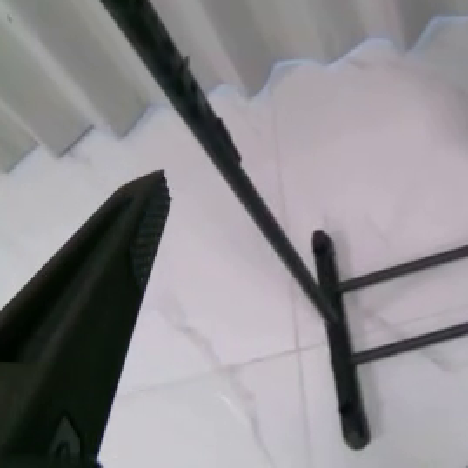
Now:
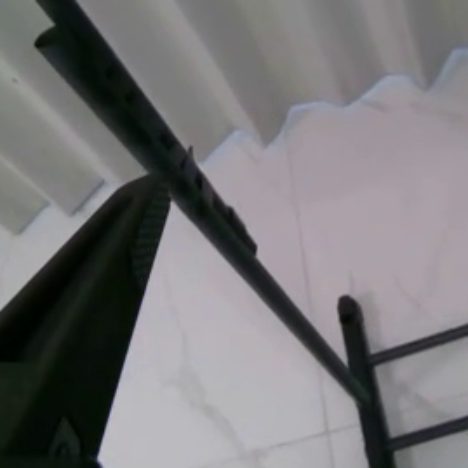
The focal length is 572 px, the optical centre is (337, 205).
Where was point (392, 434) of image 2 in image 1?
[355, 349]
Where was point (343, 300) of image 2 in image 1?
[317, 234]
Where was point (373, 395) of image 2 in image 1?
[340, 317]
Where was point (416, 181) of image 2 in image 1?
[390, 133]
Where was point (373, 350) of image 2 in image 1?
[342, 278]
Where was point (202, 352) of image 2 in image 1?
[184, 281]
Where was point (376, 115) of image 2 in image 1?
[356, 72]
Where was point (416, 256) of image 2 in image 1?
[386, 199]
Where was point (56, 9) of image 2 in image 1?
out of view
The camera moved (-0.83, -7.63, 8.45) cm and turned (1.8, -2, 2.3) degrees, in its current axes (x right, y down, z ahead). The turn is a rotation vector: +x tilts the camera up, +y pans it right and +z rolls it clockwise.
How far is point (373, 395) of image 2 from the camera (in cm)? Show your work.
Match in image 1: (340, 317)
Lens distortion: small
Corrected for the turn = (340, 317) rotated by (-1.8, 2, -2.3) degrees = (365, 335)
Shift in y = 335 - 395 = -60 px
Pixels from centre = 335 - 205 = 130 px
Depth = (focal length · move down - pixels from centre · move ahead) / shift = (572 · (-7.63) - 130 · 8.45) / (-60) = (-4364.36 - 1098.5) / (-60) = -5462.86 / (-60) = 91.0 cm
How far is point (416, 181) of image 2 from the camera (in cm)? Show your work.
Match in image 1: (390, 133)
Lens distortion: small
Corrected for the turn = (390, 133) rotated by (-1.8, 2, -2.3) degrees = (407, 148)
Shift in y = 148 - 181 = -33 px
Pixels from centre = 148 - 205 = -57 px
Depth = (focal length · move down - pixels from centre · move ahead) / shift = (572 · (-7.63) - (-57) · 8.45) / (-33) = (-4364.36 - (-481.65)) / (-33) = -3882.71 / (-33) = 117.7 cm
